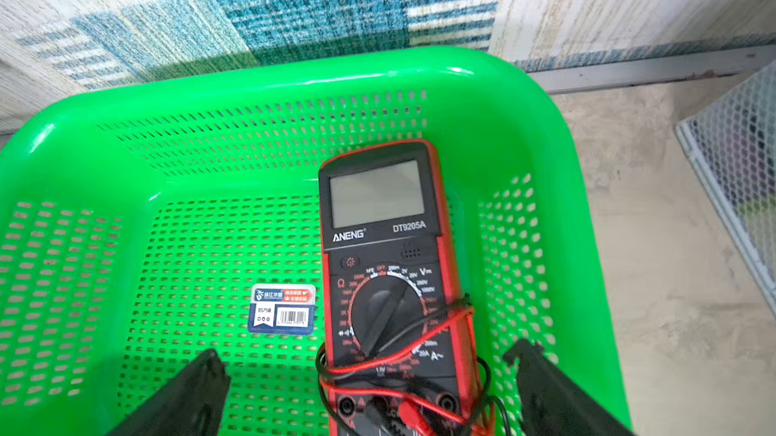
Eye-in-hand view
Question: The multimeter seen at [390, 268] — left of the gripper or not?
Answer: No.

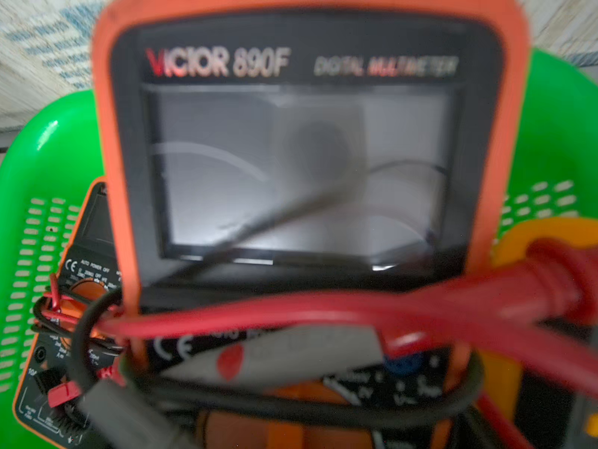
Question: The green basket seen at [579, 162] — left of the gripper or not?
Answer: No.

